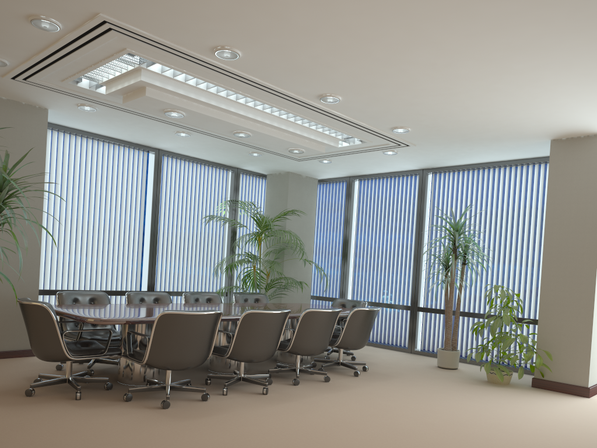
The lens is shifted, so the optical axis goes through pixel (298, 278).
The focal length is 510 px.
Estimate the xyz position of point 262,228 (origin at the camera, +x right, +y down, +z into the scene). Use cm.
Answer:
(-63, -86, 882)

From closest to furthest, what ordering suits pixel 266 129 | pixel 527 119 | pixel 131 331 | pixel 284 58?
pixel 284 58 → pixel 131 331 → pixel 527 119 → pixel 266 129

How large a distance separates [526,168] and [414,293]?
99.3 inches

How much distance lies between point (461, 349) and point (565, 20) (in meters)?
5.47

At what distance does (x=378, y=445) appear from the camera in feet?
12.5

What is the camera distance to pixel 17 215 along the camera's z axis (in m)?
6.12

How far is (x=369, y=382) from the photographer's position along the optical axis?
6.00 metres

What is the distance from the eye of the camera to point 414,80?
465 cm

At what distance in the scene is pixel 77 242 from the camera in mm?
7415

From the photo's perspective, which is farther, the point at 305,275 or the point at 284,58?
the point at 305,275

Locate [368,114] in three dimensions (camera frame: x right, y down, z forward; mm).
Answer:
(781, -1830, 5715)

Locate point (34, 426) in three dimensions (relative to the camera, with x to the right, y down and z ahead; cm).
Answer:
(-194, 108, 377)

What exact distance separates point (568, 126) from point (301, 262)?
5.17 m

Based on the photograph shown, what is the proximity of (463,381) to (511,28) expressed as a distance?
418cm

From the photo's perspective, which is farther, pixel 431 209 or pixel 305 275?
pixel 305 275

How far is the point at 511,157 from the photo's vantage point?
23.9ft

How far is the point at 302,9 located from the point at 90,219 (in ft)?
16.9

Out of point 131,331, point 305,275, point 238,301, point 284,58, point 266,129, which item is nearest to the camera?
point 284,58

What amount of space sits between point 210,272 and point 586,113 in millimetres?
6158

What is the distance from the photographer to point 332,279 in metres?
9.89

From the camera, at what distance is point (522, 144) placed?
21.5ft

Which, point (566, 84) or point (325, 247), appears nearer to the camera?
point (566, 84)

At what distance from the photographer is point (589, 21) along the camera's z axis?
3.43m
